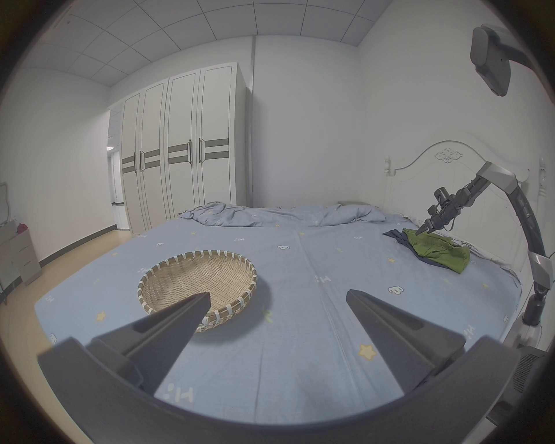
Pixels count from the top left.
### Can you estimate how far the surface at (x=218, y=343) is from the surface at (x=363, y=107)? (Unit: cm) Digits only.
254.9

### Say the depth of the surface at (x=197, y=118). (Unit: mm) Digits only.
1162

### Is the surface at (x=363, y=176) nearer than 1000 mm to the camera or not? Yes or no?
No

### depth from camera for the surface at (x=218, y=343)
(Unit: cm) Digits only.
22.4

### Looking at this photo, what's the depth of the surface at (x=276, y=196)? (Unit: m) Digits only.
1.906

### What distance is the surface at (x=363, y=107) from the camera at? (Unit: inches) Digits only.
60.8

